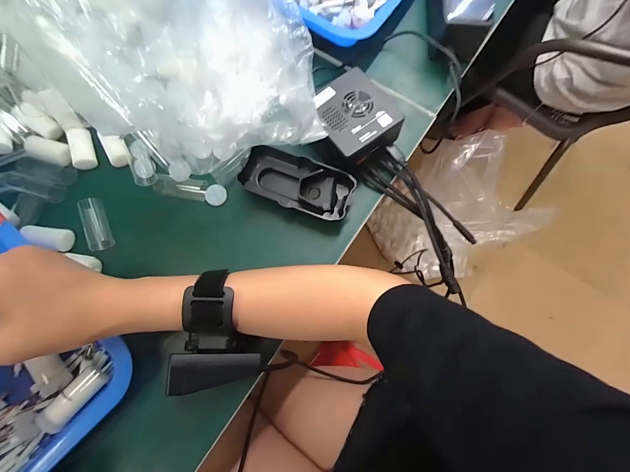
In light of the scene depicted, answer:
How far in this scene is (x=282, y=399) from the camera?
439 mm

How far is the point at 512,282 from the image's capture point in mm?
977

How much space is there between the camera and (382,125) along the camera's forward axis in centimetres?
28.5

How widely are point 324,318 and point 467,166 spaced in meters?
0.675

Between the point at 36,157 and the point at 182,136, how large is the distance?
15.2 cm

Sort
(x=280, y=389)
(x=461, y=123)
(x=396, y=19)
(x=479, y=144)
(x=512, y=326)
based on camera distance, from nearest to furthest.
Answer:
(x=396, y=19)
(x=280, y=389)
(x=479, y=144)
(x=512, y=326)
(x=461, y=123)

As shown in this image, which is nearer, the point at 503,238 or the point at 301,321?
the point at 301,321

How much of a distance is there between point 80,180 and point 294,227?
23.3 centimetres

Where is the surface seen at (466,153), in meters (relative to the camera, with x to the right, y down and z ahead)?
(0.366, -0.200, 0.730)

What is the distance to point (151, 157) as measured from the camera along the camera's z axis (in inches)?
12.15

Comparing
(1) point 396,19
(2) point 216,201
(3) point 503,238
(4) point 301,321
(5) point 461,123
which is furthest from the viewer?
(5) point 461,123

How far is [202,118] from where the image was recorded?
31.3 centimetres

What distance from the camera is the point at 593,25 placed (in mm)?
601

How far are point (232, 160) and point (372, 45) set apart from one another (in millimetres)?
216

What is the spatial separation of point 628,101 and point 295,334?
839mm

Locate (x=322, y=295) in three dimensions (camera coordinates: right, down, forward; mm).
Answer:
(7, 53, 267)

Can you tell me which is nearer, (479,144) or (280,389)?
(280,389)

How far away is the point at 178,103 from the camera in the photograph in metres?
0.308

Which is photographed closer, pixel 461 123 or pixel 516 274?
pixel 516 274

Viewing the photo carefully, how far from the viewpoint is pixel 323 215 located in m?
0.298

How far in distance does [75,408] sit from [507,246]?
3.870 ft

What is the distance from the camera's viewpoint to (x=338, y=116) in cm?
28.5

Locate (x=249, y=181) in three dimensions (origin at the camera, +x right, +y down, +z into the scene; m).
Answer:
(-0.067, -0.055, 0.308)
